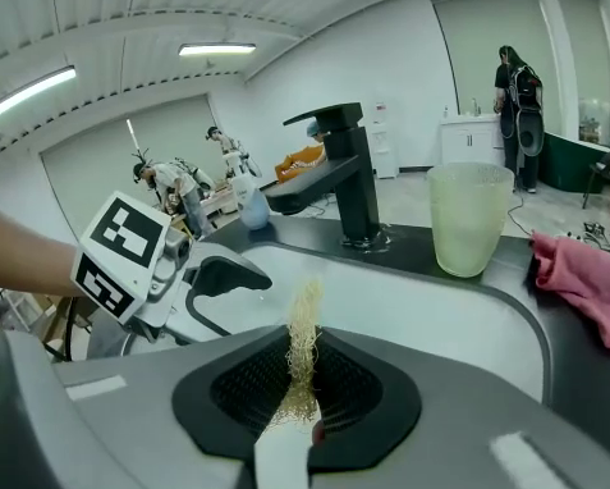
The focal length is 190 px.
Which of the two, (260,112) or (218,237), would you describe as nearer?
(218,237)

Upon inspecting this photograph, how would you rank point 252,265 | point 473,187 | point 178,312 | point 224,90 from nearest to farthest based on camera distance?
point 473,187 < point 178,312 < point 252,265 < point 224,90

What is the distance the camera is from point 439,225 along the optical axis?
162 millimetres

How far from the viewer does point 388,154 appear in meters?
2.622

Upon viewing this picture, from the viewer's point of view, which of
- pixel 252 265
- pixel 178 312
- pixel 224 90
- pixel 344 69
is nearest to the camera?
pixel 178 312

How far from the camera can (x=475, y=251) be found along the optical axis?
0.142 m

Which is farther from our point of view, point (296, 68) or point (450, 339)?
point (296, 68)

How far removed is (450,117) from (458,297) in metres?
3.051

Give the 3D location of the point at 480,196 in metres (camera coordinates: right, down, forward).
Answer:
(0.135, -0.035, 0.116)

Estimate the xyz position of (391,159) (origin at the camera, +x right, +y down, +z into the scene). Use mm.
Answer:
(1326, -1282, 2634)

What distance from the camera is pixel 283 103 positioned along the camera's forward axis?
335.3 cm

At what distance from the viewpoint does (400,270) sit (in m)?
0.205

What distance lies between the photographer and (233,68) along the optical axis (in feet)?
10.263

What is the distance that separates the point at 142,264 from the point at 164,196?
11.476 ft

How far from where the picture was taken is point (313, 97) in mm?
2962

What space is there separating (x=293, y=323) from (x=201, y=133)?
4.619 m

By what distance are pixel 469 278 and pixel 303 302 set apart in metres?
0.177

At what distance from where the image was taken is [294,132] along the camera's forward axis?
3.604m

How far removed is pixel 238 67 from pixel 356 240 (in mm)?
5056

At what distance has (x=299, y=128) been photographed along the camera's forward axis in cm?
348.3

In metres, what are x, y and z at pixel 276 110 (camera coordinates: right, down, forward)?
(-0.600, -2.820, 3.544)

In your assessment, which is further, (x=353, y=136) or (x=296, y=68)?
(x=296, y=68)

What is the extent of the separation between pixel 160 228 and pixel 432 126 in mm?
3310
